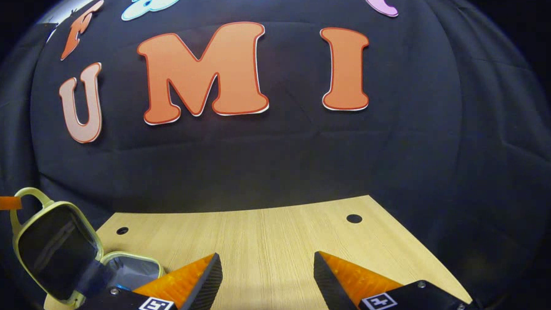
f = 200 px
Prompt: Check whether the distance from the camera to the spot at 408,261 exceeds 800 millimeters. Answer yes or no.
Response: No

Prompt: quick q: the spot at 416,255 farther from cam than the spot at 395,111? Answer yes or no.
Response: No

Prompt: Which object lies further away from the lens, the spot at 248,102 or the spot at 182,214? Tell me briefly.
Response: It's the spot at 182,214.

